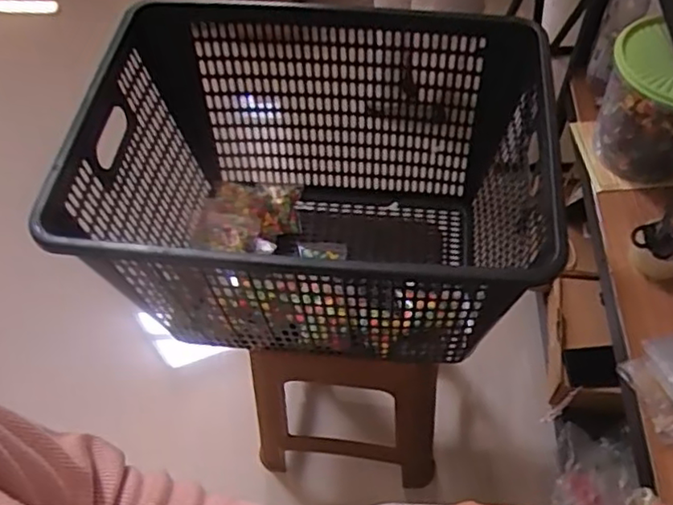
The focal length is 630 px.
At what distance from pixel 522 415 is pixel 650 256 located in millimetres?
771

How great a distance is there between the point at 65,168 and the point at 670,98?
84.8cm

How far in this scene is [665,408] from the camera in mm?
812

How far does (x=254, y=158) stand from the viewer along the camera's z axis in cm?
109.7

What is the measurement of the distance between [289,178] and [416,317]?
46.5cm

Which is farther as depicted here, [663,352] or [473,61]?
[473,61]

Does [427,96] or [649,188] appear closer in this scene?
[427,96]

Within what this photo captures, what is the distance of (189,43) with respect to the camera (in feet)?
3.07

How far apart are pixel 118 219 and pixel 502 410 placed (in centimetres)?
117.7

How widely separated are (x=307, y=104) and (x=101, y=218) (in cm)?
37.1

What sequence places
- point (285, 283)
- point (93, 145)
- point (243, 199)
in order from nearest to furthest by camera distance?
1. point (285, 283)
2. point (93, 145)
3. point (243, 199)

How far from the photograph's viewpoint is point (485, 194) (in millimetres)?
1043

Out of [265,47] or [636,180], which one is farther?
[636,180]

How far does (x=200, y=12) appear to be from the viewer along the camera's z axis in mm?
900

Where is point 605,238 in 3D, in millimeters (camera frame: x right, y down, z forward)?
(428, -21, 980)

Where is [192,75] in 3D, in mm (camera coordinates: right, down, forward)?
(-209, -257, 983)

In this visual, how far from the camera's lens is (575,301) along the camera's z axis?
1.36 m

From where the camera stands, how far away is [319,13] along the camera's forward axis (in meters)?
0.90

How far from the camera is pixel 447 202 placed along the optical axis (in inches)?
42.62

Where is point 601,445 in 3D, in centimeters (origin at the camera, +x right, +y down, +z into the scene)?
(51.0, 36.9, 114.0)

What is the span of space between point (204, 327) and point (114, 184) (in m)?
0.22

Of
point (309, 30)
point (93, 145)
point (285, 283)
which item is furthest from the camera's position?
point (309, 30)

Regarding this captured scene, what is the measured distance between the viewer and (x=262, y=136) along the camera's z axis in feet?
3.50
